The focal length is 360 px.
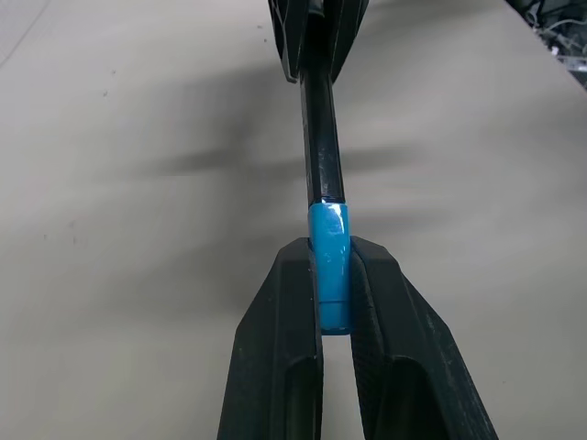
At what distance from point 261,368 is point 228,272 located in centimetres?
8.8

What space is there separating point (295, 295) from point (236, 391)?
21mm

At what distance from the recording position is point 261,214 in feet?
0.53

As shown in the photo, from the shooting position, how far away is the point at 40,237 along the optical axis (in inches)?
6.64

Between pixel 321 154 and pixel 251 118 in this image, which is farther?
pixel 251 118

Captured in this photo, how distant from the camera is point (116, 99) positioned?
232mm

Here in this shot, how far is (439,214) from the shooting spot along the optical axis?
0.15m

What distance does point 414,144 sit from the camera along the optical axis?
0.571 ft

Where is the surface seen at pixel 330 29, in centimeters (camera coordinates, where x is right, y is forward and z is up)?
(1.2, 12.2, 6.5)

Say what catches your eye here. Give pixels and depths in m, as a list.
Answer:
- light-blue cap (328,266): 0.089 m
- black shaft (323,138): 0.107 m

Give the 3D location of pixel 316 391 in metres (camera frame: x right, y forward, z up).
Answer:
(0.004, 0.062, -0.029)

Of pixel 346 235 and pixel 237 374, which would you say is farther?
pixel 346 235

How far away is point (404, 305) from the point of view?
2.69 inches

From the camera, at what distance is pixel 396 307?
0.07m

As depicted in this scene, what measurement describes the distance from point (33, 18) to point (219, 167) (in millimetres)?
302

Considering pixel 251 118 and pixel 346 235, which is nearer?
pixel 346 235

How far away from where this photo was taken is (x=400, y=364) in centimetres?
6.0

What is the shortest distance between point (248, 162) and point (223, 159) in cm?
1.4
